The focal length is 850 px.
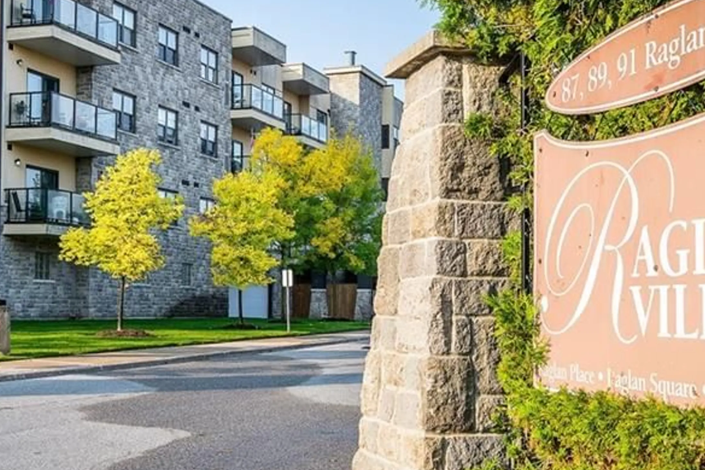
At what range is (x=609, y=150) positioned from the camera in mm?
3833

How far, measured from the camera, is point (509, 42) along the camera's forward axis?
14.1ft

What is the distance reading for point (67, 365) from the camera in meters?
16.2

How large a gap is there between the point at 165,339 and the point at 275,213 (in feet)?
31.9

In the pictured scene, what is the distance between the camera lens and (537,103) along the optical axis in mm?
4344

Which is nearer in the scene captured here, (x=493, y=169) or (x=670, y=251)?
(x=670, y=251)

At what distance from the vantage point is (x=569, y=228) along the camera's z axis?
4.01 meters

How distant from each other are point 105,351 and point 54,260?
42.6ft

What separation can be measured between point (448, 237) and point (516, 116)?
71cm

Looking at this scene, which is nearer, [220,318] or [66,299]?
[66,299]

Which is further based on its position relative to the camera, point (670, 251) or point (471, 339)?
point (471, 339)

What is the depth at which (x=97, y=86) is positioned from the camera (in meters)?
33.1

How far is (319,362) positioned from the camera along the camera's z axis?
19.2 meters

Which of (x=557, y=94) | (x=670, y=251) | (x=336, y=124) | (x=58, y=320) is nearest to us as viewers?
(x=670, y=251)

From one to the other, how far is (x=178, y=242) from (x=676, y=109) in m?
35.9

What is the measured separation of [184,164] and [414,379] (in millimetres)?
36017

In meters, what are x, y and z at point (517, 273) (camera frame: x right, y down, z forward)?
(0.82, 0.19, 4.31)

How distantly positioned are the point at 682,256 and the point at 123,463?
19.4 ft

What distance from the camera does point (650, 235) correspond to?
11.8ft

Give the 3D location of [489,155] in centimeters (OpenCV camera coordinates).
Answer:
(69, -40, 436)

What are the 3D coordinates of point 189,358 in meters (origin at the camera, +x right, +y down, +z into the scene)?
(-3.73, 2.82, 19.17)

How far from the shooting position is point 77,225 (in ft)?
96.5

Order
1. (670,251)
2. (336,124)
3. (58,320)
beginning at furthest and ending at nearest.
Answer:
1. (336,124)
2. (58,320)
3. (670,251)
